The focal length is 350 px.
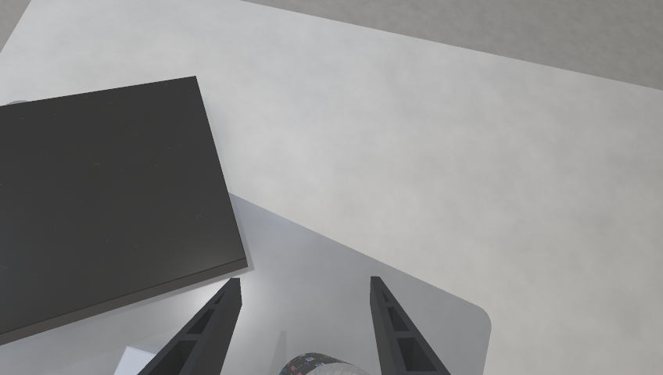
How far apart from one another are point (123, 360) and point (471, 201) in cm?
36.3

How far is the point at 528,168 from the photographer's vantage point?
0.44m

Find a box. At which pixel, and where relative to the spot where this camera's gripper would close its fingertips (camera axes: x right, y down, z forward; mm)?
[109,203], offset (-172, -34, 128)

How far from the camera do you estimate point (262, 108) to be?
1.326 ft

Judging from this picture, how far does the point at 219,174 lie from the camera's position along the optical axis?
318 millimetres

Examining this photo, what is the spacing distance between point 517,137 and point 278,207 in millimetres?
322

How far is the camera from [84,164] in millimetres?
300

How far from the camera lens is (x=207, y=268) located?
0.29 meters

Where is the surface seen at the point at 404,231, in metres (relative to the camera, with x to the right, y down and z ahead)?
(0.078, 0.047, 0.379)

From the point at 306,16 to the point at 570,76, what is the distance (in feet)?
1.29

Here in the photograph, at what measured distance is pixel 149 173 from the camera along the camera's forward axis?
307 millimetres

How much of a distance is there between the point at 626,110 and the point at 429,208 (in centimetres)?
36.8

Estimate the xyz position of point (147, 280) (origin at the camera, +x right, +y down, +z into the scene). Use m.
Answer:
(-0.144, 0.073, 0.275)

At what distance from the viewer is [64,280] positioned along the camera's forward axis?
265mm

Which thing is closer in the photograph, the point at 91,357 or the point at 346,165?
the point at 91,357

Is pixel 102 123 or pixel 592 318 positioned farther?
pixel 592 318

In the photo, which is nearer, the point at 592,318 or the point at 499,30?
the point at 592,318

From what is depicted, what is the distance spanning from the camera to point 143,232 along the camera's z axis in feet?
0.94
